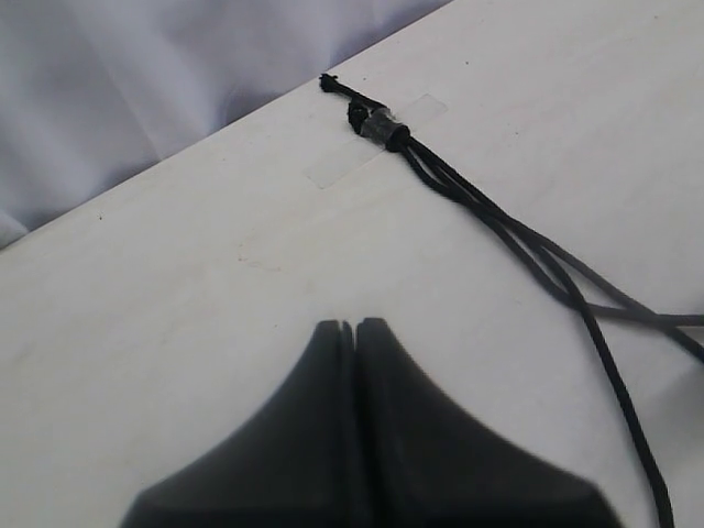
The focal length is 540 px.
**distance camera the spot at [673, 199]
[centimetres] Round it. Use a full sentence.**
Measured from the camera, the spot at [673, 199] is 39 cm away.

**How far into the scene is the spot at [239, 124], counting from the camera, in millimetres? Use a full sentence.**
In this image, the depth of the spot at [239, 124] is roughly 524 mm.

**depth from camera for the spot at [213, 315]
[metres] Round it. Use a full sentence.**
Relative to the camera, the spot at [213, 315] sits at a depth of 0.40 m.

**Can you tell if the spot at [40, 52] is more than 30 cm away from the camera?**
yes

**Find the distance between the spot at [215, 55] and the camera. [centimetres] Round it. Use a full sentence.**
The range from the camera to the spot at [215, 55] is 48 cm.

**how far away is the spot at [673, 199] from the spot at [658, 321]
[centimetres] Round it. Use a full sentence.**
The spot at [658, 321] and the spot at [673, 199] are 10 cm apart.

